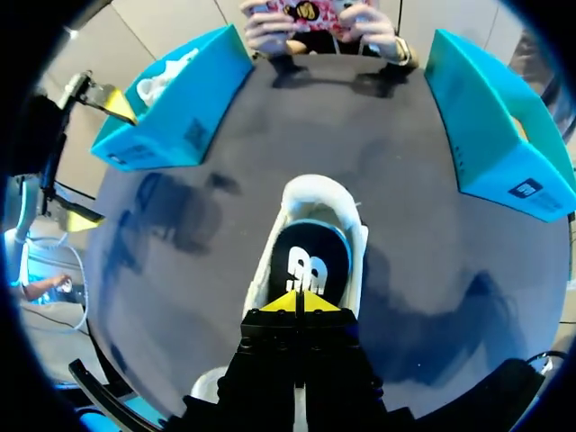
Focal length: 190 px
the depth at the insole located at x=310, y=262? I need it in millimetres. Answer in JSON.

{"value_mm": 125}

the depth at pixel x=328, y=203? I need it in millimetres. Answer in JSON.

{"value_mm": 112}

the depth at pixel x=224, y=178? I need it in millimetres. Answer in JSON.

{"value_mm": 264}

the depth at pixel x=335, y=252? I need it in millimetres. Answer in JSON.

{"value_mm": 117}

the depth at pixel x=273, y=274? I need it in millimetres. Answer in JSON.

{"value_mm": 131}

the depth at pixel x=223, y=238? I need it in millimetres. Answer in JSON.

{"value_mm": 241}

